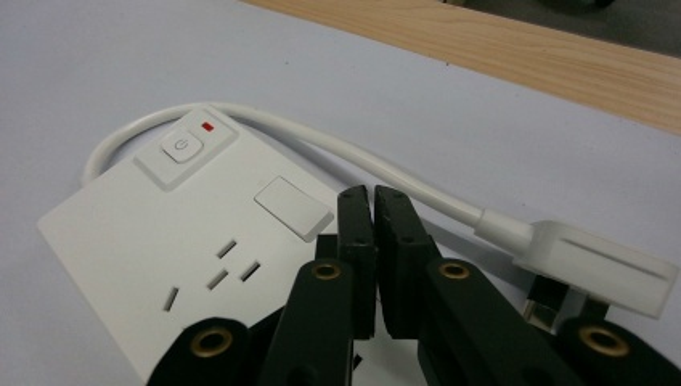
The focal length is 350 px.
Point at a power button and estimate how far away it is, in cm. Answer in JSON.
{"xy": [180, 145], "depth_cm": 14.6}
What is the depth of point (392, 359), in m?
0.095
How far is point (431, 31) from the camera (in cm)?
26.0
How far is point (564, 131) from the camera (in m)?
0.170
